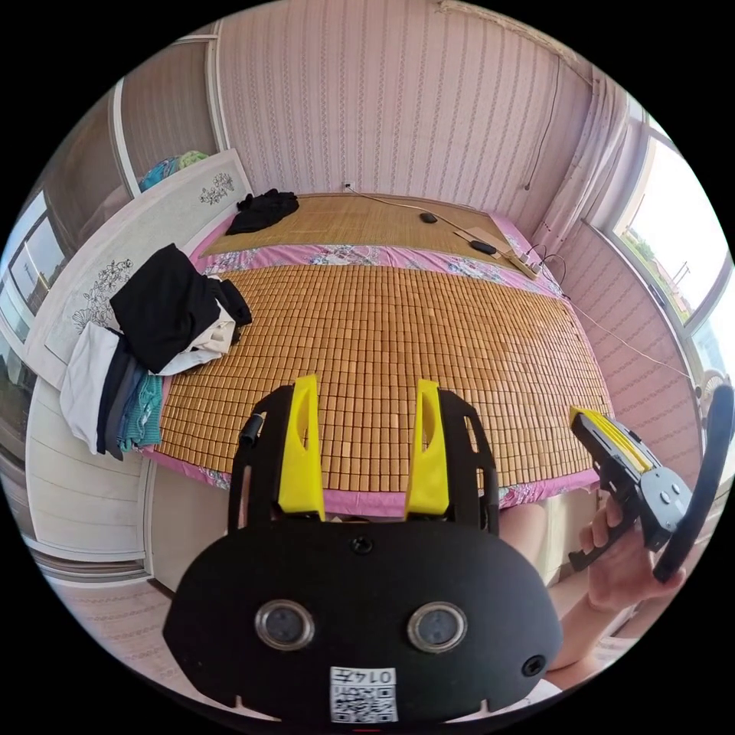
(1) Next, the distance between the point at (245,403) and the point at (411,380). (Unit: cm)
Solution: 54.9 cm
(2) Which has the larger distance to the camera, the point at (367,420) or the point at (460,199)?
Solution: The point at (460,199)
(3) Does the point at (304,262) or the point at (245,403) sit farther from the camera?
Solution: The point at (304,262)
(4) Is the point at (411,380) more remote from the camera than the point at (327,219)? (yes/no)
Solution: No
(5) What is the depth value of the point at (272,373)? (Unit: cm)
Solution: 68.8 cm
